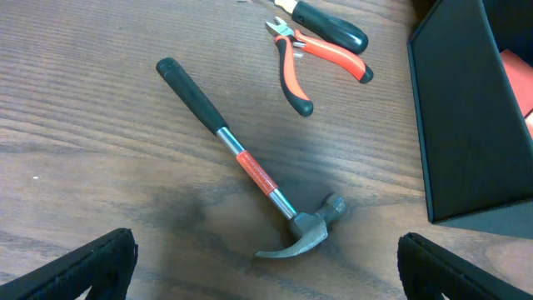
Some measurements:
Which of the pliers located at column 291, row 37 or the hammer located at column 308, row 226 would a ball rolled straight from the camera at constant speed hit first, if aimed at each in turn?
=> The hammer
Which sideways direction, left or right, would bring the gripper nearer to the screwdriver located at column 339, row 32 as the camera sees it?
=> Right
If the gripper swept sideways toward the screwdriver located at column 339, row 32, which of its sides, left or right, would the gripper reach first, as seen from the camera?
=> Left
